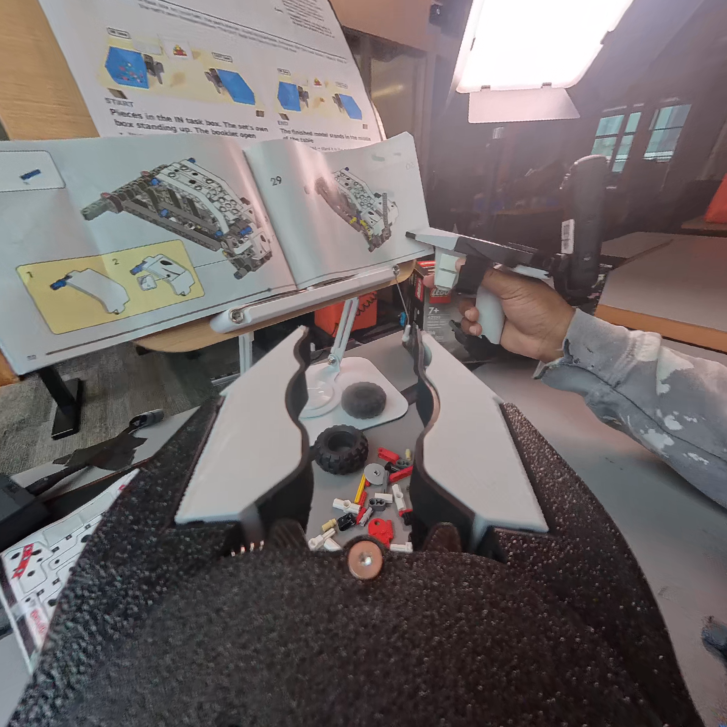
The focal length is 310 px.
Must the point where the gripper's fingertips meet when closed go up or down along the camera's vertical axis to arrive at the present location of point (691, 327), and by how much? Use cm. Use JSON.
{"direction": "up", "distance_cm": 4.6}

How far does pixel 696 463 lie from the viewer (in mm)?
248

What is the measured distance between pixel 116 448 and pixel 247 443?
0.367m

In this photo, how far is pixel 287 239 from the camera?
0.277 meters

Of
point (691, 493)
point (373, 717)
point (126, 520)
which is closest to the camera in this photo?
point (373, 717)

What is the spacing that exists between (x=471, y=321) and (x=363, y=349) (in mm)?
225

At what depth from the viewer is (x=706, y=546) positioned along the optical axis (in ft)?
0.779

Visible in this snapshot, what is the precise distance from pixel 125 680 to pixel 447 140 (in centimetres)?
69.8

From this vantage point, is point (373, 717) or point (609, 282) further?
point (609, 282)

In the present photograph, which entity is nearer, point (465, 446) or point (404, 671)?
point (404, 671)

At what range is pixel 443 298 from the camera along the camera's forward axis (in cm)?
42.1

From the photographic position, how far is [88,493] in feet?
0.964

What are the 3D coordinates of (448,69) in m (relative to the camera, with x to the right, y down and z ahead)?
(1.097, -3.774, 3.920)

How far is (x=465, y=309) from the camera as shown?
35.7 centimetres

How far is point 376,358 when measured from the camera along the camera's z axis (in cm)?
50.7

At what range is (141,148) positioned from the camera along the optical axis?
8.19 inches

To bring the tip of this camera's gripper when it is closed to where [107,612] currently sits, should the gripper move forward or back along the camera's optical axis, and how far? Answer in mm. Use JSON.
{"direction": "back", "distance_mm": 104}

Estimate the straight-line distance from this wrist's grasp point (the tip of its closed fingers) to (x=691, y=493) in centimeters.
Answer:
34.9

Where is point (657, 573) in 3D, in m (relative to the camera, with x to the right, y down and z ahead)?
(0.213, 0.153, 0.221)

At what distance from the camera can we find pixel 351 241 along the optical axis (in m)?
0.322

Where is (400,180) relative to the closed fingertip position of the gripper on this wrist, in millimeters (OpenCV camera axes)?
(44, -208, 217)

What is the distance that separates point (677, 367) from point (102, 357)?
8.667 feet

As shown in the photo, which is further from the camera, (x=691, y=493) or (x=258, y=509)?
(x=691, y=493)

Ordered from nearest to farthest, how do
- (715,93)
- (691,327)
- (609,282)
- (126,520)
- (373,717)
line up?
(373,717) → (126,520) → (691,327) → (609,282) → (715,93)

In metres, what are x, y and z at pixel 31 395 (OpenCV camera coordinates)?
(-1.785, 0.172, 1.639)

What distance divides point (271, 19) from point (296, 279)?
0.254 m

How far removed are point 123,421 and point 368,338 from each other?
1470 mm
